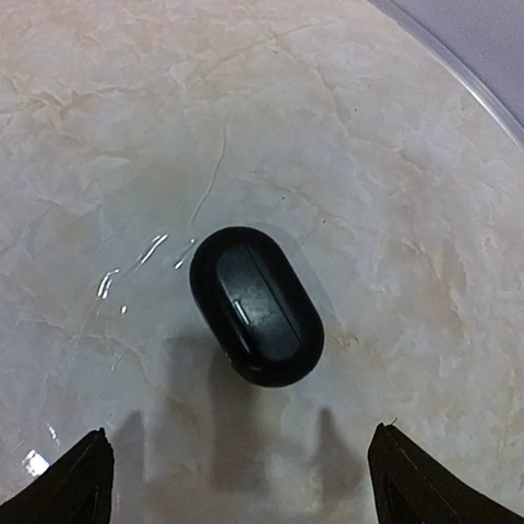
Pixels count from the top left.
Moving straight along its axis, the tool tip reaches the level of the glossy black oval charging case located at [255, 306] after 5.4 centimeters.
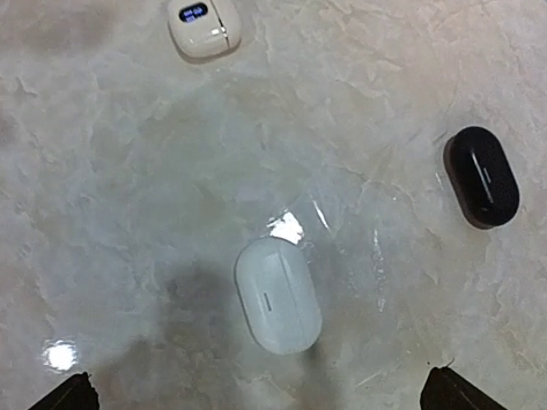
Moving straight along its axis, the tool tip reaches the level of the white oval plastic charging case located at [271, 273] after 10.6 centimeters.
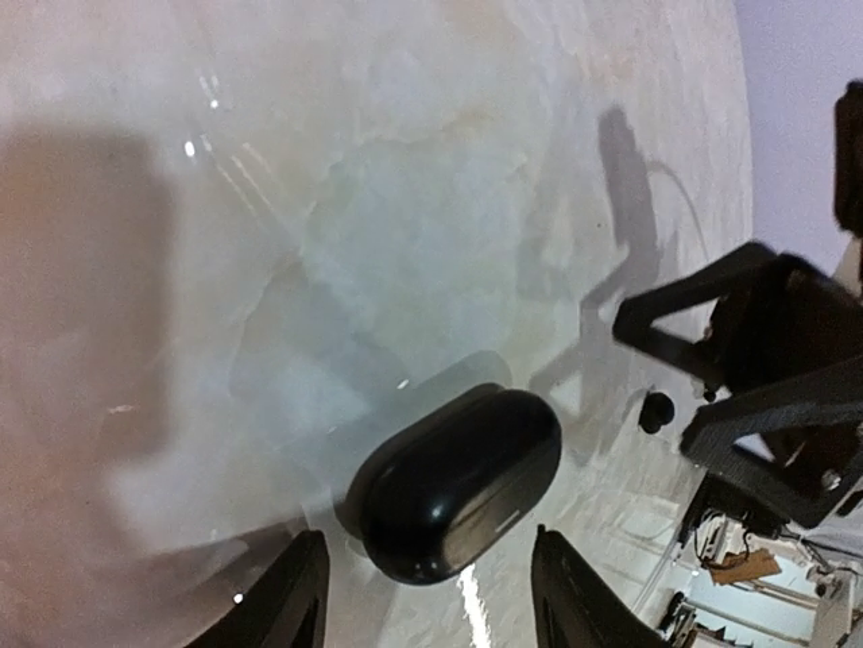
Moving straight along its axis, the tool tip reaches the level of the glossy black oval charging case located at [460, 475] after 1.3 centimeters.
